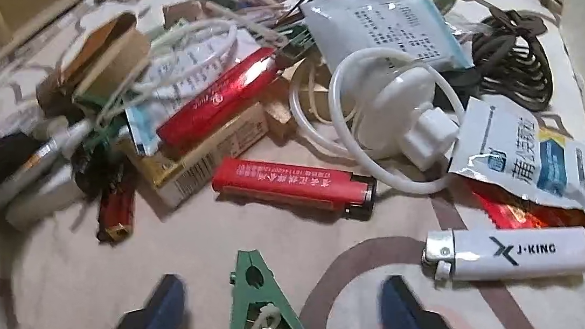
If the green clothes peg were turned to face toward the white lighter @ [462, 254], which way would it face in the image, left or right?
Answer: right
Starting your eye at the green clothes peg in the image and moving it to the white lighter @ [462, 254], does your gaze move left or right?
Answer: right
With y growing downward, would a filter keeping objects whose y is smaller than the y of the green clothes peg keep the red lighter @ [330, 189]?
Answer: yes
